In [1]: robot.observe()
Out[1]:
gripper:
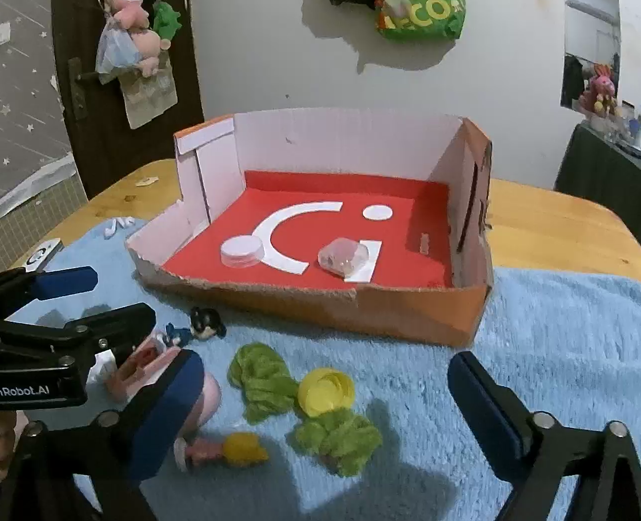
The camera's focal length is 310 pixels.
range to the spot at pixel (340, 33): 105.2 centimeters.
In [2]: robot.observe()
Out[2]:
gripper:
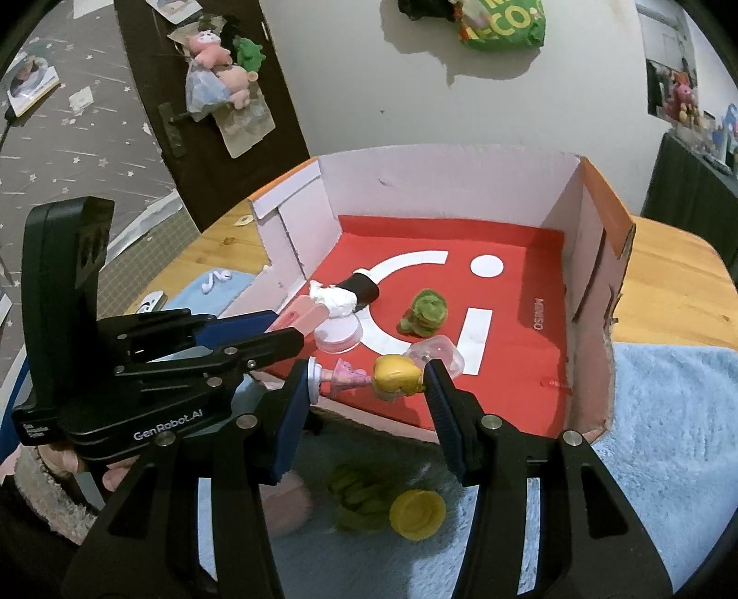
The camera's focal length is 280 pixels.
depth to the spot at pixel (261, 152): 125.9 centimeters.
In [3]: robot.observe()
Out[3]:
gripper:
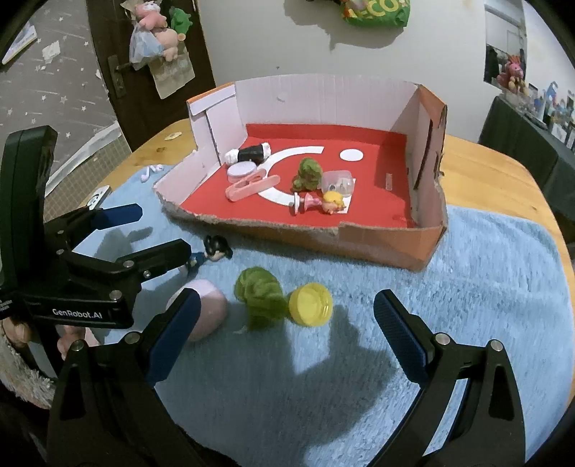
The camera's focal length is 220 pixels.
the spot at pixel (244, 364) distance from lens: 13.5 centimeters.
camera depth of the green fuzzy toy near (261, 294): 14.6 centimeters.
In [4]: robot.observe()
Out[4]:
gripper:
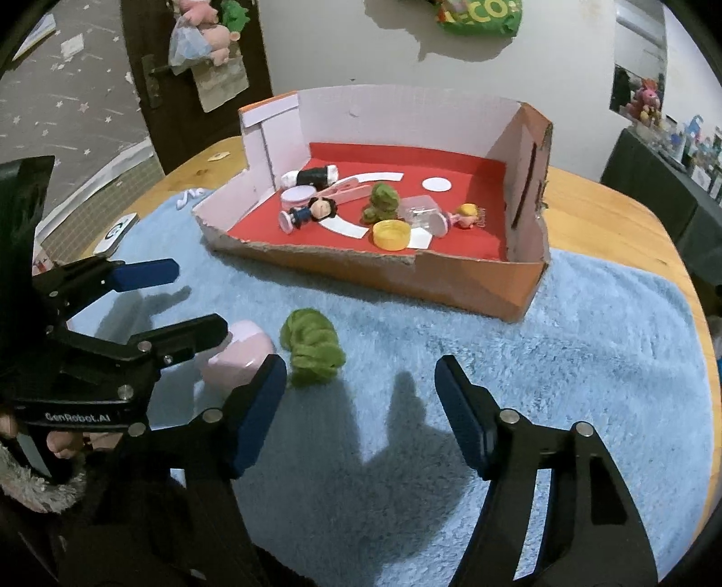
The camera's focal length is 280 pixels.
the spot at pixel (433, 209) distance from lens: 23.0 centimeters.
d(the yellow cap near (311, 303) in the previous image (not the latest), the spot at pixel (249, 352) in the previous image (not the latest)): 5.7 centimeters.
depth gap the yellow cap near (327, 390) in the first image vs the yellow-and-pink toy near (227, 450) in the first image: 2.5 centimeters.
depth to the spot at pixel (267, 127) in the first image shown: 35.0 centimeters.
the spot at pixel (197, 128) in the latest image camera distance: 99.1 centimeters.
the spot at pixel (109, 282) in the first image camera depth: 26.9 centimeters.
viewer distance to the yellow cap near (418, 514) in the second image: 11.6 centimeters.
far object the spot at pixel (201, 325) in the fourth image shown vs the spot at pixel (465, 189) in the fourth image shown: The spot at pixel (465, 189) in the fourth image shown.
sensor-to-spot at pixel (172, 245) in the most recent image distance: 27.2 centimeters.
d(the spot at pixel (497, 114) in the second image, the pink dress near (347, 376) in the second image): 125.6 centimeters.
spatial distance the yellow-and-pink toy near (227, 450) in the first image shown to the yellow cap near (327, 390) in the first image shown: 6.2 centimeters.
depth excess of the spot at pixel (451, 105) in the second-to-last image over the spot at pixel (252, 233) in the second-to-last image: 63.5 centimeters.
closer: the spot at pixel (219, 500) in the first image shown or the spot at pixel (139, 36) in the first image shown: The spot at pixel (219, 500) in the first image shown.
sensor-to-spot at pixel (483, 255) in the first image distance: 17.8 centimeters.
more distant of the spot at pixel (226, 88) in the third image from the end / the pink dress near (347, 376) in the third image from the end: The spot at pixel (226, 88) in the third image from the end.
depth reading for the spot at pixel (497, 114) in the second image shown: 92.3 centimeters.
